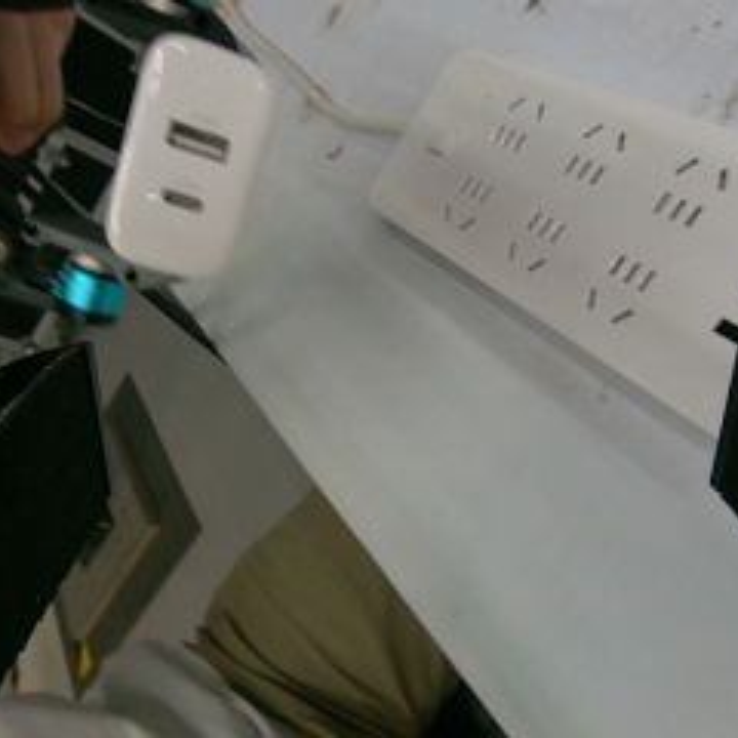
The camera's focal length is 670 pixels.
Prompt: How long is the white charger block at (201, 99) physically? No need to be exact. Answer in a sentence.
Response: I'd say 4 cm.

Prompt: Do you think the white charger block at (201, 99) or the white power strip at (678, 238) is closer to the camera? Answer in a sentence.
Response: The nearer one is the white charger block.

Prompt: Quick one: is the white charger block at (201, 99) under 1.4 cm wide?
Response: no

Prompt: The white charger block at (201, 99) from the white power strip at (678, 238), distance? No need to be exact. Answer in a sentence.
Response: They're about 17 cm apart.

